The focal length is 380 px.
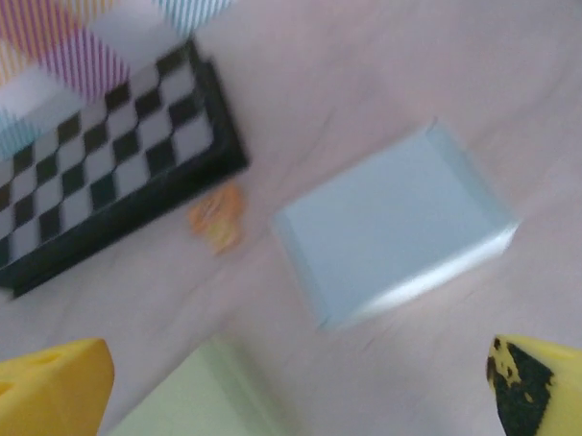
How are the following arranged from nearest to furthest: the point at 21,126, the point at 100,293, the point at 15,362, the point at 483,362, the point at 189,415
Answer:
the point at 15,362
the point at 483,362
the point at 189,415
the point at 100,293
the point at 21,126

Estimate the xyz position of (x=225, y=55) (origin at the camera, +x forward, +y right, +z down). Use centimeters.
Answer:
(47.1, -8.3, -20.5)

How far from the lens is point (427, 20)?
378 mm

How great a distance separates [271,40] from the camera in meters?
0.449

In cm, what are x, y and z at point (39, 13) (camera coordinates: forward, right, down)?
(44.1, -29.7, -24.1)

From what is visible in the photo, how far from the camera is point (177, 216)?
0.416 meters

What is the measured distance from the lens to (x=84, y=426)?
0.084 meters

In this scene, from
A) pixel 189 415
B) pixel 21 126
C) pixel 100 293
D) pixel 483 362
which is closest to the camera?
pixel 483 362

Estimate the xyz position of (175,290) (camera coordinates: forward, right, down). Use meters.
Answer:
(0.386, -0.118, 0.074)

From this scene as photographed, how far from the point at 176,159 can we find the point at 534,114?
0.331 meters

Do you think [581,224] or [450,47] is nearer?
[581,224]

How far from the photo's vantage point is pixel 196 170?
0.379 meters

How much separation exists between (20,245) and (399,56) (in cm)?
47.0

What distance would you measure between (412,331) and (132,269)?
0.299m

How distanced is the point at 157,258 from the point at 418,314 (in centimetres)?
27.1

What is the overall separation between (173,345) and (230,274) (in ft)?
0.289

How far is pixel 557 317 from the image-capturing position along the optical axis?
261 mm

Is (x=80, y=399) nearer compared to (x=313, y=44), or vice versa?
(x=80, y=399)

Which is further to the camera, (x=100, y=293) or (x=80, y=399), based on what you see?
(x=100, y=293)

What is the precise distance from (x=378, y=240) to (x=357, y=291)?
0.134ft

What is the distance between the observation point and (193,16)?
503mm

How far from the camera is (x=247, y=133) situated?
0.417 metres

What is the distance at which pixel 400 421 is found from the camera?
0.275 m
